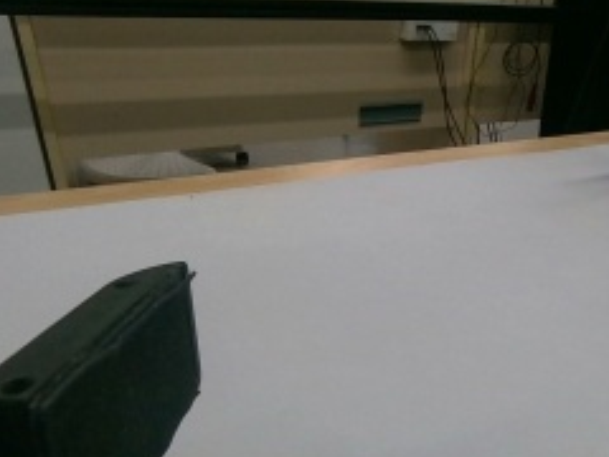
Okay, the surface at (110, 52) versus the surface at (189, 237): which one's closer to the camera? the surface at (189, 237)
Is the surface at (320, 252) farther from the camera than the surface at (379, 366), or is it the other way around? the surface at (320, 252)
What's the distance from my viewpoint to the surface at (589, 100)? 1371 millimetres
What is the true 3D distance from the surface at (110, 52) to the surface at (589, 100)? 1185 millimetres
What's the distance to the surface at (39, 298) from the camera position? 314 millimetres
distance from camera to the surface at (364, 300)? 305 millimetres
